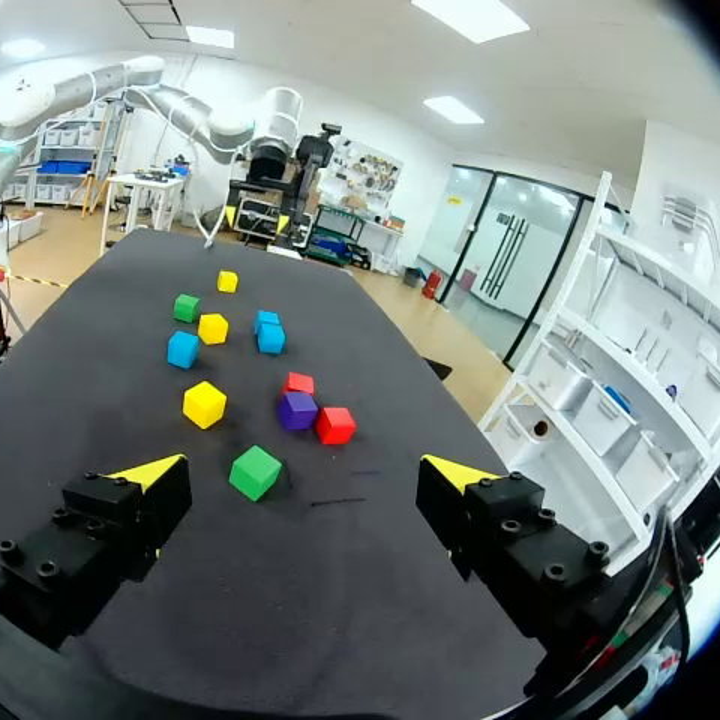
- Teleop here, how wide is the purple cube so I can set the jaws?
- Approx. 0.040 m.
